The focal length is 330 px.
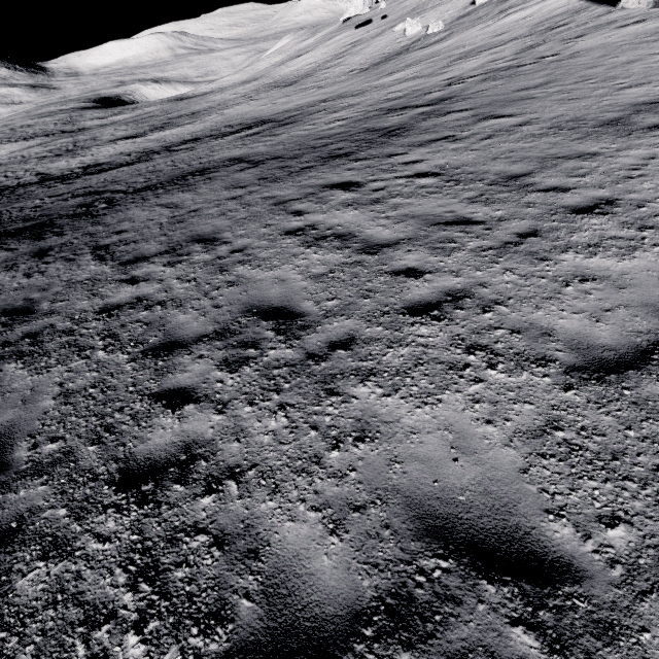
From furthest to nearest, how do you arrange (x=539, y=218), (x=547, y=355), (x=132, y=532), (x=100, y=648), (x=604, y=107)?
1. (x=604, y=107)
2. (x=539, y=218)
3. (x=547, y=355)
4. (x=132, y=532)
5. (x=100, y=648)

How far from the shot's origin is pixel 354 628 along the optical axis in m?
2.39

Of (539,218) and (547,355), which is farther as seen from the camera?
(539,218)

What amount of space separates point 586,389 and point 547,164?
6835 millimetres

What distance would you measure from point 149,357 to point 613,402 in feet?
19.5

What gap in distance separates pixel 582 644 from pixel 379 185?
29.5ft

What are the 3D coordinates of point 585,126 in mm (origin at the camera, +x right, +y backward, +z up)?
(7038, -9062, 5593)

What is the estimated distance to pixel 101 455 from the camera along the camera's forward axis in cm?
381

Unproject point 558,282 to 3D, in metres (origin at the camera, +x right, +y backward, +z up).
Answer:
(3.40, -4.89, 0.69)

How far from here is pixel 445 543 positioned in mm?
2705

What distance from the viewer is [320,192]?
9.41m

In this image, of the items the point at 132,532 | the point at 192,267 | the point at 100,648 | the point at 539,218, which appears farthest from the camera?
the point at 192,267

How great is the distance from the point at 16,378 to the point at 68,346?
2.61 feet

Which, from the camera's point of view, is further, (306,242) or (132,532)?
(306,242)

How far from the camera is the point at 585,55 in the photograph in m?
13.9

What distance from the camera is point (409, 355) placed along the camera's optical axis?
4250 millimetres

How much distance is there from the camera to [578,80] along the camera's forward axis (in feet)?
39.1

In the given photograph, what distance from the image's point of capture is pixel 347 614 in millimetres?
2455

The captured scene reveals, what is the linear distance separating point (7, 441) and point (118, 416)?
141cm

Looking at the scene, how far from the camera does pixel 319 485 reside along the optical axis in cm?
320

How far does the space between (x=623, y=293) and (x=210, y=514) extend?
228 inches

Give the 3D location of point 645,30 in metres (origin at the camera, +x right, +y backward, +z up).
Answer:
(13.23, -13.81, 12.54)
